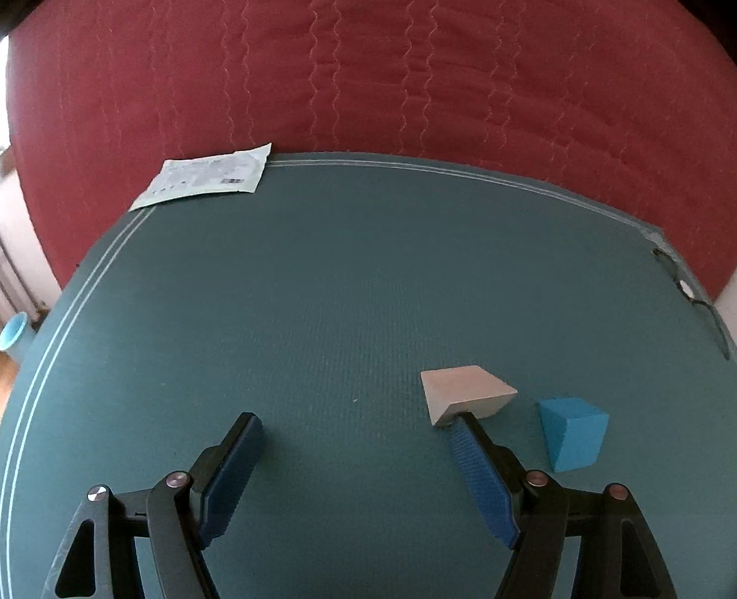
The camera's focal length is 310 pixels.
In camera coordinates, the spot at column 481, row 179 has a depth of 31 centimeters.
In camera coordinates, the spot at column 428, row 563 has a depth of 8 centimeters.
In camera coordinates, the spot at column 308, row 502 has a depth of 10 centimeters.
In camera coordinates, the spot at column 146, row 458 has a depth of 10 centimeters.
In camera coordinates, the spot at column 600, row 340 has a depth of 17 centimeters.
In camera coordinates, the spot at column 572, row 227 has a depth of 27 centimeters.
